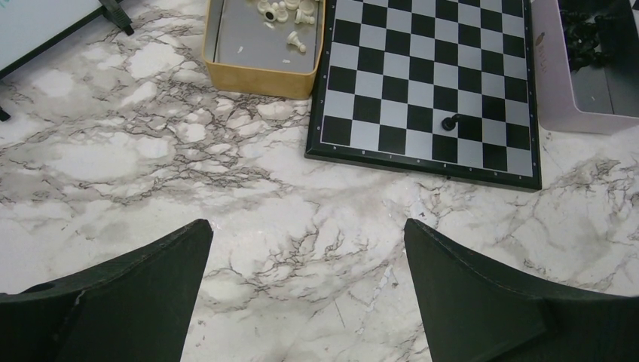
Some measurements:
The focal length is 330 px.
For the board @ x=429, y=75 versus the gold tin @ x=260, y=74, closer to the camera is the gold tin.
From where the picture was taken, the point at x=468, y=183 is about 386 millimetres away.
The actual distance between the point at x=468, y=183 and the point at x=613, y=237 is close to 199 millimetres.
